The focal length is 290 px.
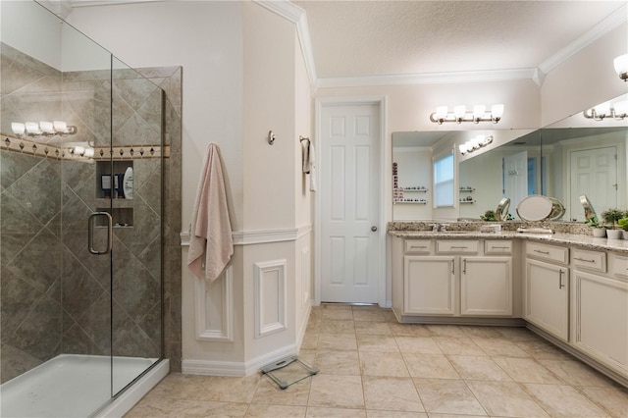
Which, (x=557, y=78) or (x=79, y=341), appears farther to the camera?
(x=557, y=78)

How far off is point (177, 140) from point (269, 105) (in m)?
0.71

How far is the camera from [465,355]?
2.28 metres

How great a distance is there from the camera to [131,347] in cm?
203

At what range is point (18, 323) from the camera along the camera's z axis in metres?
1.83

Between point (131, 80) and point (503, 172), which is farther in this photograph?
point (503, 172)

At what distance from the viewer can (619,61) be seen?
7.36 feet

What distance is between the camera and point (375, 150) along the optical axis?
11.5 ft

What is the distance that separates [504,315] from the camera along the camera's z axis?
2789 mm

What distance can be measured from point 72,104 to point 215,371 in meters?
2.11

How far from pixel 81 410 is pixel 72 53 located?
2.24 metres

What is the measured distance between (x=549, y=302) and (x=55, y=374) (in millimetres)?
3726

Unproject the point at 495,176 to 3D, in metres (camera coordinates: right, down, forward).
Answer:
(2.06, -0.37, 3.27)

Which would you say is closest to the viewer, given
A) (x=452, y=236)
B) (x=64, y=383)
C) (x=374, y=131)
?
(x=64, y=383)

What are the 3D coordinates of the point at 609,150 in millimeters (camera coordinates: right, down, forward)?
(2544, -502, 2467)

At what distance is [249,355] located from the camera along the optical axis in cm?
202

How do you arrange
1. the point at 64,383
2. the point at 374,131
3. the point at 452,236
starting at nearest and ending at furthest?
the point at 64,383, the point at 452,236, the point at 374,131

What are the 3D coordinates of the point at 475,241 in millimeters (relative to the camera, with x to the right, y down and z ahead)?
(1587, 323, 2820)

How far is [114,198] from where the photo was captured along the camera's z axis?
2.04m

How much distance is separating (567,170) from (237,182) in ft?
10.4

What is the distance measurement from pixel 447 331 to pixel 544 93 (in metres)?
2.84

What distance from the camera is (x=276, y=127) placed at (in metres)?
2.19

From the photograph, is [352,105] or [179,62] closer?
[179,62]
